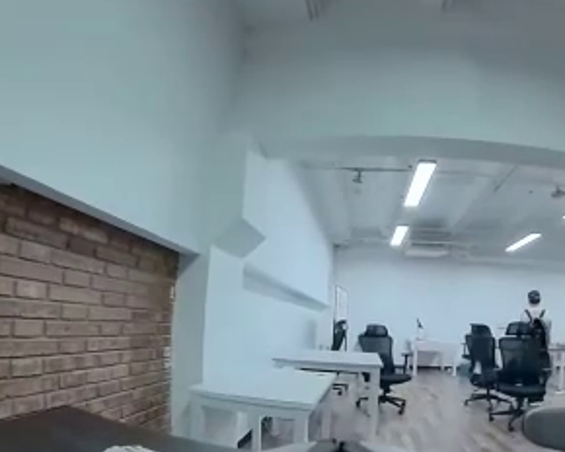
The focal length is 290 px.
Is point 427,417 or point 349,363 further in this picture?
point 427,417

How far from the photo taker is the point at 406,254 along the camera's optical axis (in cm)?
487.9

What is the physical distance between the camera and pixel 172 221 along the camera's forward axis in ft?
4.565

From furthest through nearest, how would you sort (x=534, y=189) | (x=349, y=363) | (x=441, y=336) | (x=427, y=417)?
(x=441, y=336) → (x=534, y=189) → (x=427, y=417) → (x=349, y=363)

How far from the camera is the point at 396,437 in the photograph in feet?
7.321

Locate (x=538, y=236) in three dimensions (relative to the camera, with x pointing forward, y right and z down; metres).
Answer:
(3.912, 4.304, -0.047)

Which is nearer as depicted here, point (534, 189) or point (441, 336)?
point (534, 189)

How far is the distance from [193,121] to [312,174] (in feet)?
9.246

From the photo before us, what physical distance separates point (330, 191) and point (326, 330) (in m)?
2.476

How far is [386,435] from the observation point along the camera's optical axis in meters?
2.292

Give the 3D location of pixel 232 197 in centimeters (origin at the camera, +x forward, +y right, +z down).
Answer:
(164.3, -27.0, -15.6)

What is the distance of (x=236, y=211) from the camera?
1610mm

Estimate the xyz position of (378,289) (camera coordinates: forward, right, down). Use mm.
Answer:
(4831, 1673, 1073)

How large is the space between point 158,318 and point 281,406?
766 mm

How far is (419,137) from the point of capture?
5.277 ft

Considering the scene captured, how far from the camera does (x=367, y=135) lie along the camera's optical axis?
1690 mm

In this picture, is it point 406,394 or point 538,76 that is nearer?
point 538,76

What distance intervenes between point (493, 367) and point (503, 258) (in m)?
2.305

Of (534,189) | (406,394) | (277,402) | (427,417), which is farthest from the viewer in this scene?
(406,394)

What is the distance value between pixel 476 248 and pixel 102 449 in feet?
18.086

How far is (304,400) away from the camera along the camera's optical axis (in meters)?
1.109

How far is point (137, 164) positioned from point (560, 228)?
19.087 feet

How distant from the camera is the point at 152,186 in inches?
50.01
